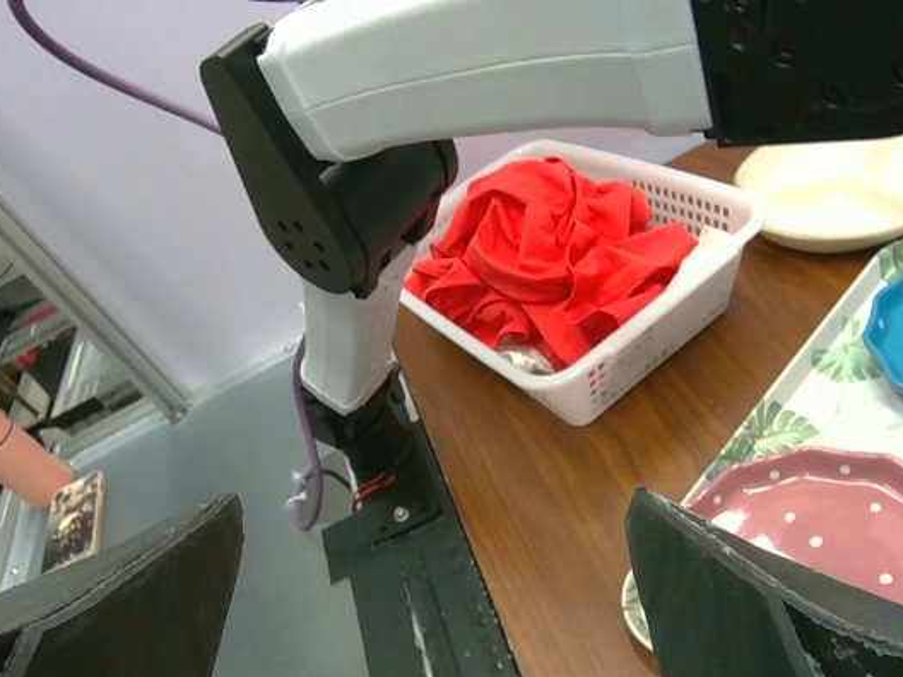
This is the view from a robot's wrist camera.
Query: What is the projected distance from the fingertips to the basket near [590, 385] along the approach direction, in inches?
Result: ~11.5 inches
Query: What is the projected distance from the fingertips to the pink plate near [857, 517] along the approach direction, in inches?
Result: ~6.0 inches
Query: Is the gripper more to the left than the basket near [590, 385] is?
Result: yes
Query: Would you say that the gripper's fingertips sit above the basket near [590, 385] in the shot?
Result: no
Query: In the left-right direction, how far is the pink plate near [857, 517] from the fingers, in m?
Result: right: 0.278 meters
